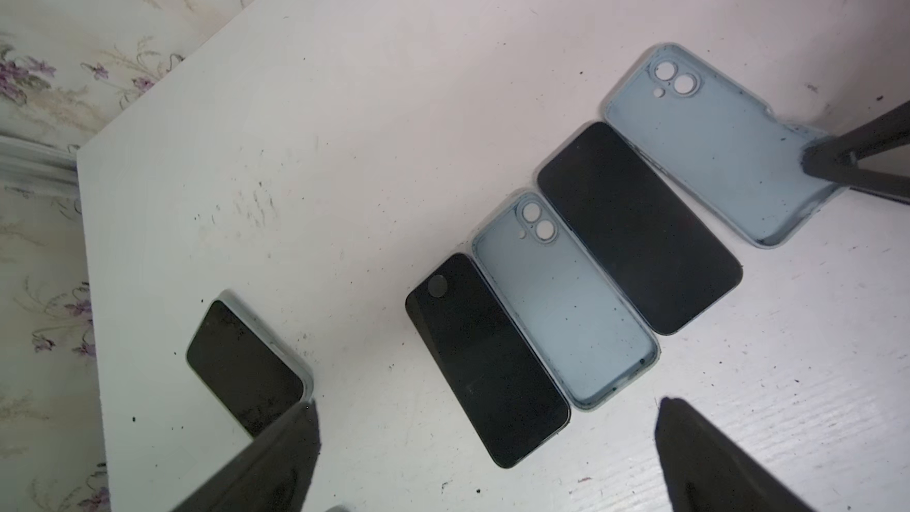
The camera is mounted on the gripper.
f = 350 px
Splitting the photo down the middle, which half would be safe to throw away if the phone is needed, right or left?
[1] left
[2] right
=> [1]
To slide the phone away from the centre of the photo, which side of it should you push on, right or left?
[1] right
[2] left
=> [2]
